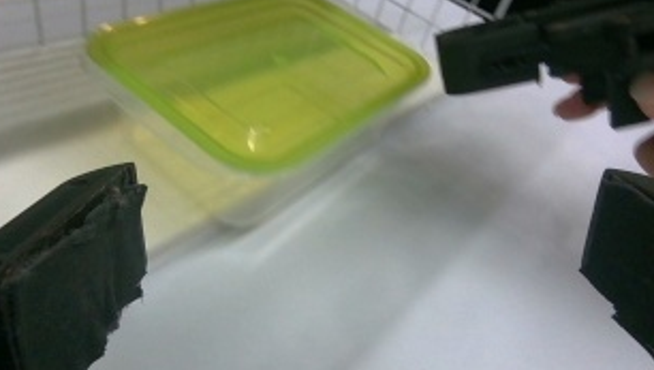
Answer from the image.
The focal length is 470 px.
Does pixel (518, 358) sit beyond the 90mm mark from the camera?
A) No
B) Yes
B
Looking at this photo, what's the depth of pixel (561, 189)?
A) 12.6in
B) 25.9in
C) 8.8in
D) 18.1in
A
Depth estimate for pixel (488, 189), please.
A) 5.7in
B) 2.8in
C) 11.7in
C
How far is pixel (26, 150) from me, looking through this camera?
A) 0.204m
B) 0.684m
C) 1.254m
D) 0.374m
A
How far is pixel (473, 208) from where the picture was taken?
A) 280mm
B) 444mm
A
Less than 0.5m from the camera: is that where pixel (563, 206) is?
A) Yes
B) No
A
